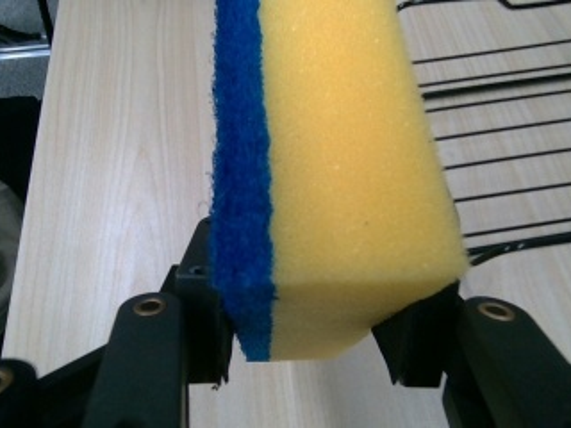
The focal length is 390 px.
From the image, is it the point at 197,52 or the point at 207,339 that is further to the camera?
the point at 197,52

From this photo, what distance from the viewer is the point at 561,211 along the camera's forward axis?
22.7cm

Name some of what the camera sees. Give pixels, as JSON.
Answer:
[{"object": "sponge", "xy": [338, 168]}]

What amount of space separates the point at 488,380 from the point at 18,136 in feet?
1.335

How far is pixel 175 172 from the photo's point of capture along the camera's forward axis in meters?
0.232

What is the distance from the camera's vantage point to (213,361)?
0.076 metres

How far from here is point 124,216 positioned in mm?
219

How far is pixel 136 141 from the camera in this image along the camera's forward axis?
0.241 metres

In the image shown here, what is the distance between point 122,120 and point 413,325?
234mm

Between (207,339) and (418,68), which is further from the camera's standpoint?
(418,68)

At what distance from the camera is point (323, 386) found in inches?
7.28

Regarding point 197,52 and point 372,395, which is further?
point 197,52

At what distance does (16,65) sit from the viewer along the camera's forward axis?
1141 mm

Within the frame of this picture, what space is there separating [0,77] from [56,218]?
123.9 cm

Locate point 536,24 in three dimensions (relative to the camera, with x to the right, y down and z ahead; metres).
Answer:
(0.180, -0.137, 0.290)

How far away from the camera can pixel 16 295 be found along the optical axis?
198 mm

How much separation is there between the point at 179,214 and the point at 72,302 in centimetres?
7.3

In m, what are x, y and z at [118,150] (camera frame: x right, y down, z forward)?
(-0.105, -0.040, 0.238)
